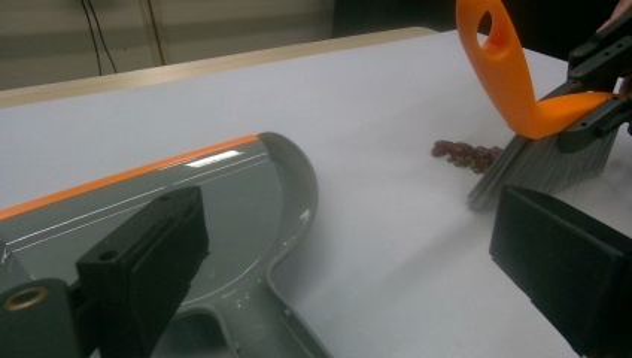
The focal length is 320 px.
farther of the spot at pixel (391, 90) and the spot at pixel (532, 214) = the spot at pixel (391, 90)
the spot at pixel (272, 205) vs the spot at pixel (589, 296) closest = the spot at pixel (589, 296)
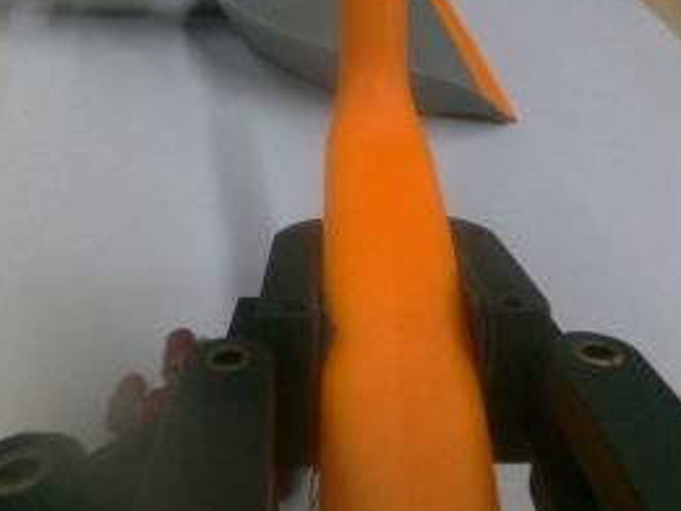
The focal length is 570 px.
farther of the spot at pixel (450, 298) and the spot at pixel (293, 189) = the spot at pixel (293, 189)
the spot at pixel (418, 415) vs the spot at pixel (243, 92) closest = the spot at pixel (418, 415)
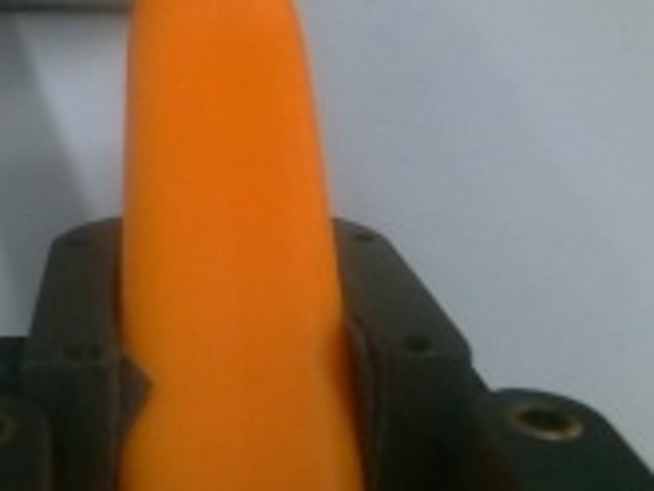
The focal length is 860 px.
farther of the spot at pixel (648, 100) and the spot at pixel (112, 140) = the spot at pixel (648, 100)
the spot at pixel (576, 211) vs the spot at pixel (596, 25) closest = the spot at pixel (576, 211)
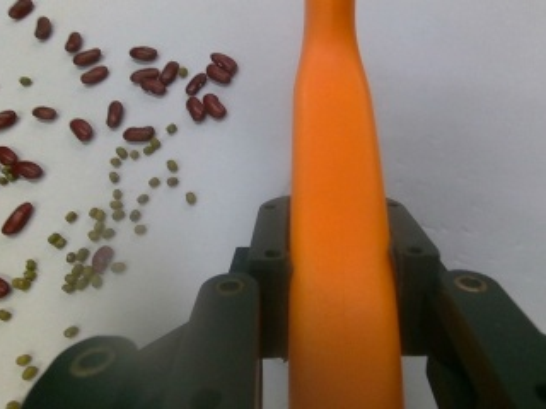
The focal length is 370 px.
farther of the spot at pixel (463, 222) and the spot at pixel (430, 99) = the spot at pixel (430, 99)
